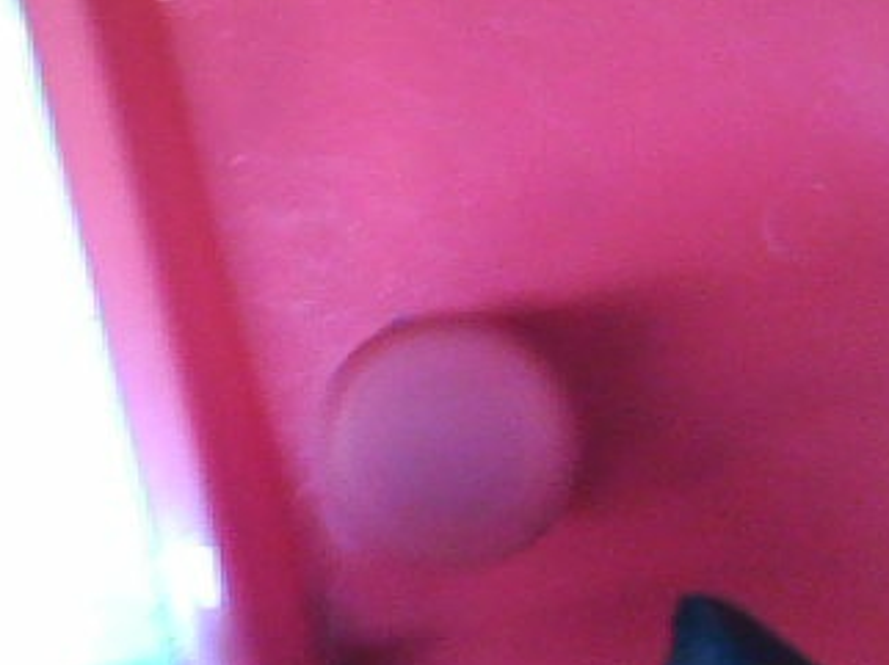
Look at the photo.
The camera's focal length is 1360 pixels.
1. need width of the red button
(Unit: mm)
About 36 millimeters.
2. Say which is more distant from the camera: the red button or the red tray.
The red tray.
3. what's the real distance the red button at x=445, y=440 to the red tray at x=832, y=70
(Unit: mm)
About 128 millimeters.
